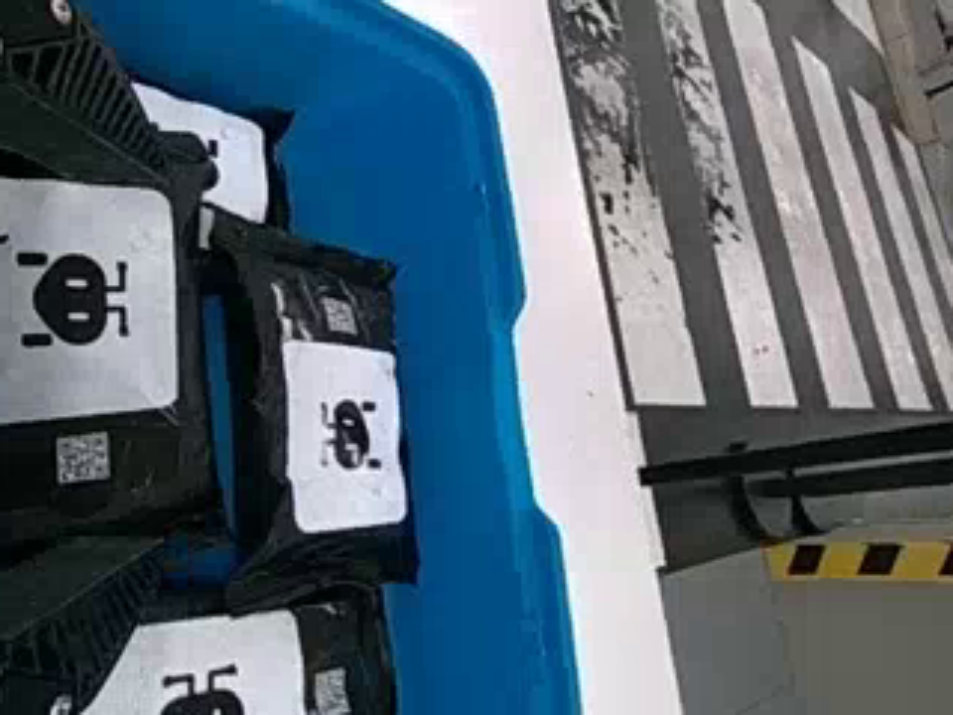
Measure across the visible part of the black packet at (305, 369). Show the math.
Real size ≈ 12.6 cm
Edge pixels: (296, 239), (322, 587)
Size in pixels = √((322 - 296)² + (587 - 239)²) = 349 px
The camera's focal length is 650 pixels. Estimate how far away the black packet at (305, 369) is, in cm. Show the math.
Depth = focal length × real size / size in pixels = 650 × 12.6 / 349 = 23.5 cm
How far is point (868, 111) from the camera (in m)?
4.53
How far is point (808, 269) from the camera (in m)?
2.95
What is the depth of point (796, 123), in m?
3.41
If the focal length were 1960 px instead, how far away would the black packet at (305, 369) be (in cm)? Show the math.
Depth = focal length × real size / size in pixels = 1960 × 12.6 / 349 = 70.8 cm
